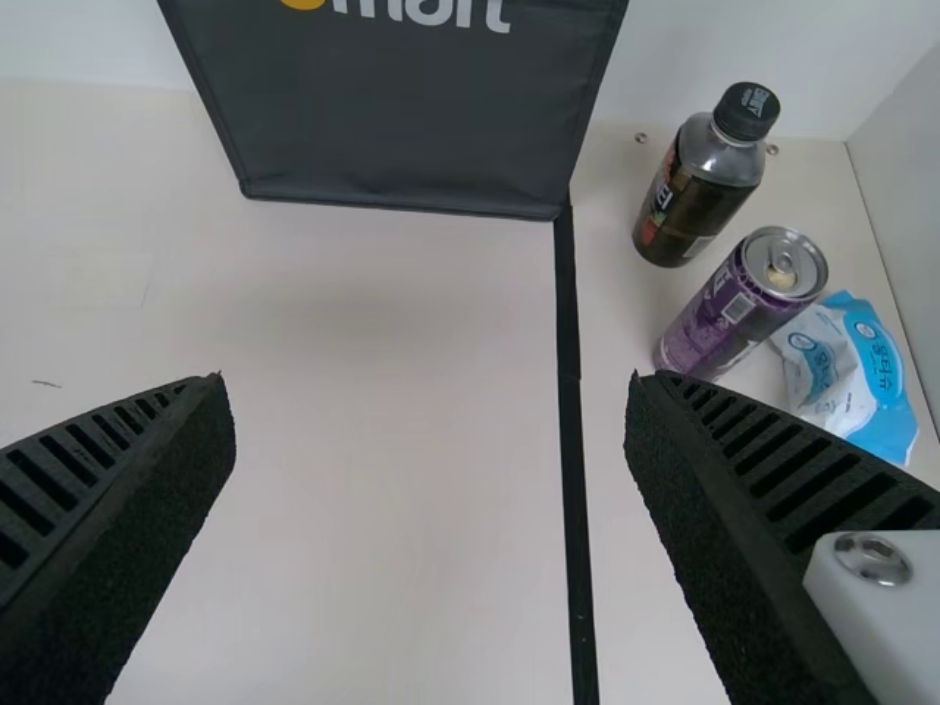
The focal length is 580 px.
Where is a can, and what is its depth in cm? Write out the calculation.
Position in the image: (774, 272)
Opposite edges: (709, 279), (767, 337)
Span in pixels = sqrt((767 - 709)**2 + (337 - 279)**2) = 82 px
Physical span ~ 5.3 cm
Depth = focal length * physical span / span in pixels = 580 * 5.3 / 82 = 37.5 cm
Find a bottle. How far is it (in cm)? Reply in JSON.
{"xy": [710, 172], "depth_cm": 42.3}
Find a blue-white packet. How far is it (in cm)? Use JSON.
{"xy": [843, 367], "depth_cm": 42.4}
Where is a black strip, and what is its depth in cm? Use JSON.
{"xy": [566, 287], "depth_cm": 51.4}
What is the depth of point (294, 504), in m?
0.42
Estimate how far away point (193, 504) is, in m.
0.10
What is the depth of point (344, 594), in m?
0.39
